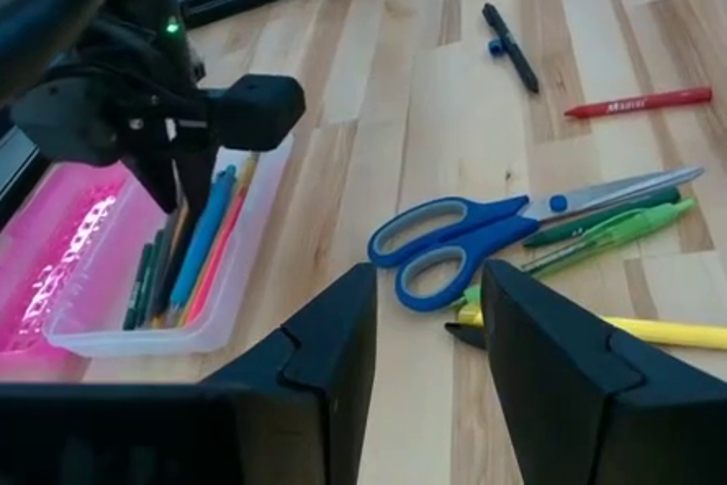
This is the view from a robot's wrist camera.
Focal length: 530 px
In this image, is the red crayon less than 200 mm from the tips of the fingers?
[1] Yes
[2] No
[2] No
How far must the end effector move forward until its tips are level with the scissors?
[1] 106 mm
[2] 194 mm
[2] 194 mm
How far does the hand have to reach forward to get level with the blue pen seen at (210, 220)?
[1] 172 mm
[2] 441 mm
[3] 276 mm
[3] 276 mm
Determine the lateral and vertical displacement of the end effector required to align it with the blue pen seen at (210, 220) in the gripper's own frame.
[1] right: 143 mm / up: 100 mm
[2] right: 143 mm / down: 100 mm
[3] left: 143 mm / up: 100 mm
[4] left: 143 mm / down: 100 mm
[4] left: 143 mm / down: 100 mm
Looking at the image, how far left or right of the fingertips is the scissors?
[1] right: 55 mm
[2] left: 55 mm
[1] right: 55 mm
